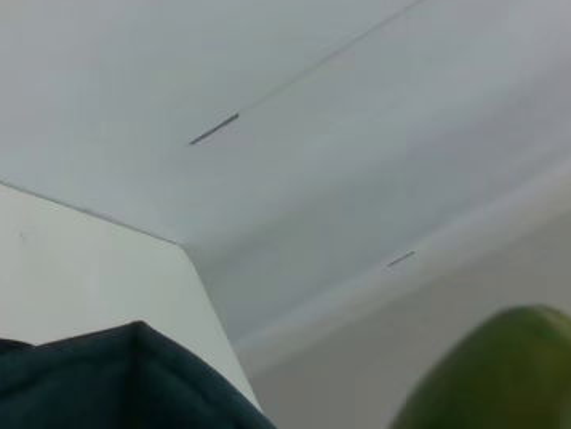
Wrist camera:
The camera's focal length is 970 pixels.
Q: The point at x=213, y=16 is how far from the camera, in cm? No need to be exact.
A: About 57 cm from the camera.
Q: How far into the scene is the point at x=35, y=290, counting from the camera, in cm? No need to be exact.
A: Estimated at 62 cm.
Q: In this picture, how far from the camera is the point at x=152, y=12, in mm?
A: About 537 mm.
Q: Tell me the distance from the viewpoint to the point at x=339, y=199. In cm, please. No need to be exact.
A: Maybe 99 cm.
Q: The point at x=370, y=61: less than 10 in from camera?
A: no
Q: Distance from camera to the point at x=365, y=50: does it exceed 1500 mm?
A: no
